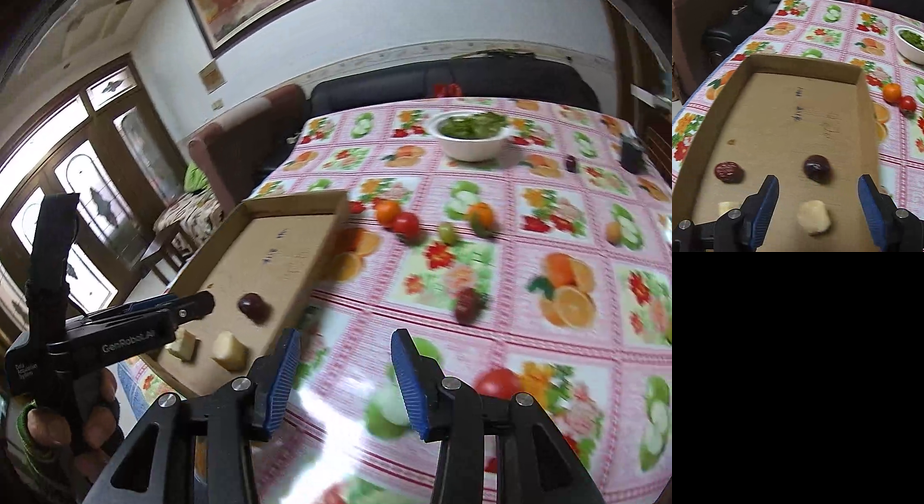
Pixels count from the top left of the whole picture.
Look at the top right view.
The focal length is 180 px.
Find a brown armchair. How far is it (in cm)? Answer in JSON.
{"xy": [689, 17], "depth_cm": 78.8}
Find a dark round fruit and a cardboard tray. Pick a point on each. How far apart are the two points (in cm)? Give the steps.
Dark round fruit: pixel (817, 169), depth ≈ 18.3 cm
Cardboard tray: pixel (780, 66), depth ≈ 29.5 cm
Gap across the image ≈ 16.6 cm
Depth gap = 29.5 - 18.3 = 11.2 cm
Total distance = √(gap across the image² + depth gap²) = √(16.6² + 11.2²) = 20.0 cm
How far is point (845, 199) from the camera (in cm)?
18.8
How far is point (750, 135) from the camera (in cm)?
22.6
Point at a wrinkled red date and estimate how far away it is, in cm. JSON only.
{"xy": [728, 172], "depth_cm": 17.7}
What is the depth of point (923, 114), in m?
0.28
